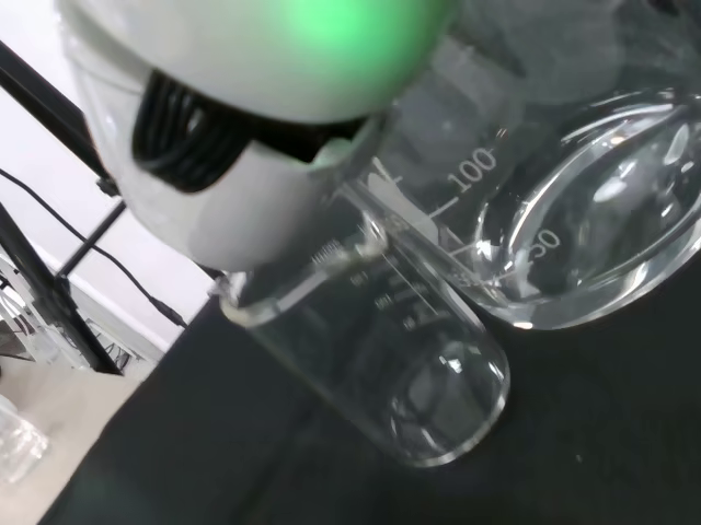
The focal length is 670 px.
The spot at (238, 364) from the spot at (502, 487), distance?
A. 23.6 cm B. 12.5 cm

A

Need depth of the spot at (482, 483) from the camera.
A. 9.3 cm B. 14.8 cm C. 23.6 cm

C

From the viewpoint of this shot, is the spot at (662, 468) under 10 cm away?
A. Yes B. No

B

